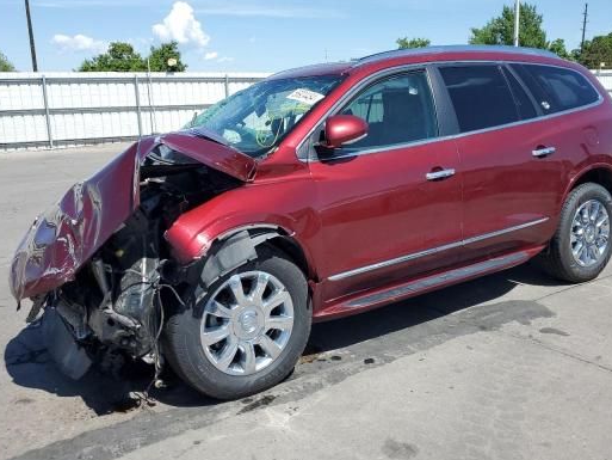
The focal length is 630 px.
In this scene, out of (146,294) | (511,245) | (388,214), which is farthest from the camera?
(511,245)

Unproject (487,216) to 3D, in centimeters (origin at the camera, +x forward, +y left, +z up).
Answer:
(441, -128, 9)

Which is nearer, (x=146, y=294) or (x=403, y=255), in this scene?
(x=146, y=294)

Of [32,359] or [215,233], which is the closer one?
[215,233]

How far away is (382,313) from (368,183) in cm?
135

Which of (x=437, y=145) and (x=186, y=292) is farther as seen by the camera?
(x=437, y=145)

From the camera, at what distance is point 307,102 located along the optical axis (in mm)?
3940

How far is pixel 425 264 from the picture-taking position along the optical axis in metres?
4.17

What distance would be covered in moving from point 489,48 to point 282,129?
2.07 metres

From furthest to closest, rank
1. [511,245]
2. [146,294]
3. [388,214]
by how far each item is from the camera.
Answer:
[511,245] > [388,214] > [146,294]

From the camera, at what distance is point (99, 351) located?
149 inches

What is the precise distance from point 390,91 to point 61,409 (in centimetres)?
275

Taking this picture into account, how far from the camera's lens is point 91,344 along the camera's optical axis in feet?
11.5

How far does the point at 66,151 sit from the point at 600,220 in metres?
18.2

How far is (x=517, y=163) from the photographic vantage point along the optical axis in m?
4.52

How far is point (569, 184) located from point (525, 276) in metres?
1.02

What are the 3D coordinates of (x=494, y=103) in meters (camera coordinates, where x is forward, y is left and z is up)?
(4.57, -1.38, 0.93)

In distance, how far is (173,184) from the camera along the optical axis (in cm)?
361

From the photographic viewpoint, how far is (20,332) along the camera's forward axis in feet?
15.2

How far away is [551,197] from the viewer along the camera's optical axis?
15.8 feet

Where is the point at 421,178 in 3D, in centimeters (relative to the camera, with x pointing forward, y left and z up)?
(400, -74, 33)

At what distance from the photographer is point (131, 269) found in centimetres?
330

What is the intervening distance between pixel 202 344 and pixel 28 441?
962 millimetres
